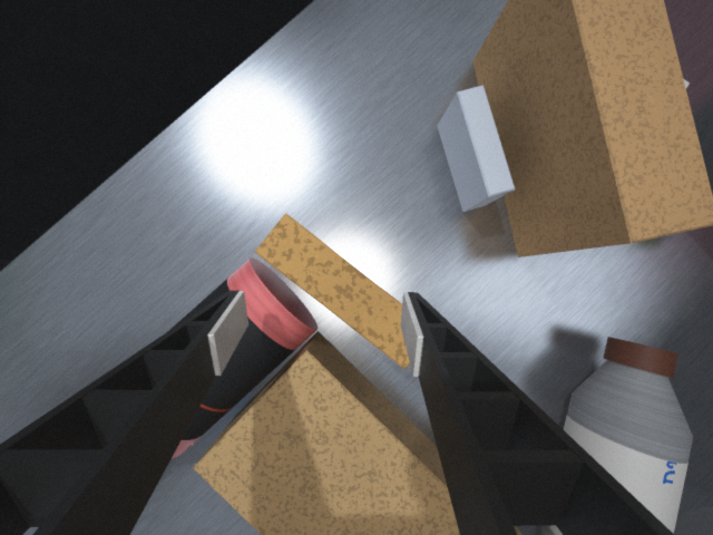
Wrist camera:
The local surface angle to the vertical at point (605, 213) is 0 deg.
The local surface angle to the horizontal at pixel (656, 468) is 10 deg.
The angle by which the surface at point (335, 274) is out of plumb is 90 deg.
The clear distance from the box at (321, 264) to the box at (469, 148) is 72 mm.
